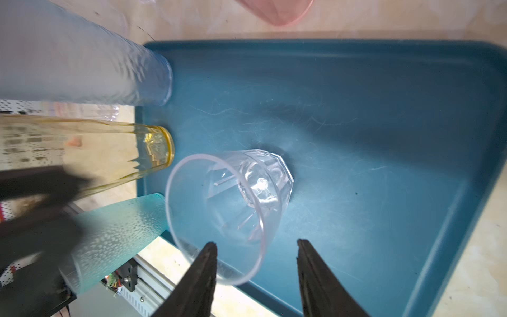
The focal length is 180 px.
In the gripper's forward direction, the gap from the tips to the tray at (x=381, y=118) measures 3.2 inches.
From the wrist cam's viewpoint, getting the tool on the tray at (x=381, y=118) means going up.
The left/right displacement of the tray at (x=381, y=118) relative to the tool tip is 4.0 inches to the right.
